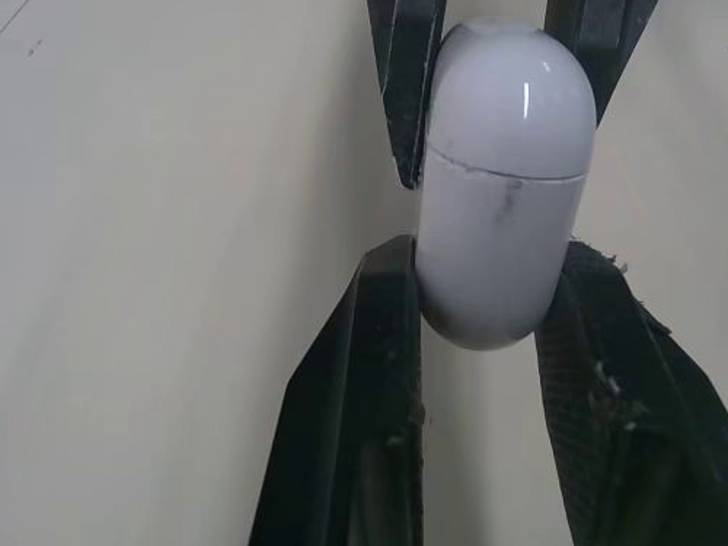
### how wide would u say the closed lid is
Report lengths in cm. Tell me briefly.
The span of the closed lid from edge to edge is 2.0 cm.

### depth of the closed lid
Report lengths in cm. Tell me briefly.
From the lens, the closed lid is about 6.6 cm away.

